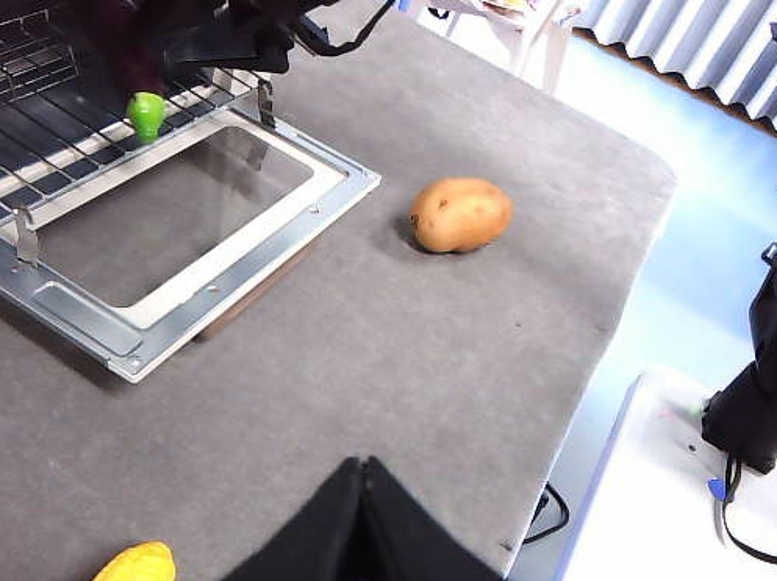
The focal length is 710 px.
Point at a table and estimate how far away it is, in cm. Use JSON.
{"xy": [443, 386], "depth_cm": 51.5}
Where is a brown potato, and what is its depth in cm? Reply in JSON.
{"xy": [463, 213], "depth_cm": 58.3}
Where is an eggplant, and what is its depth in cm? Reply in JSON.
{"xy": [147, 114], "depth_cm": 51.1}
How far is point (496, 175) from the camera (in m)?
0.727
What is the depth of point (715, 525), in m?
0.492
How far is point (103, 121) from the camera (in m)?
0.565
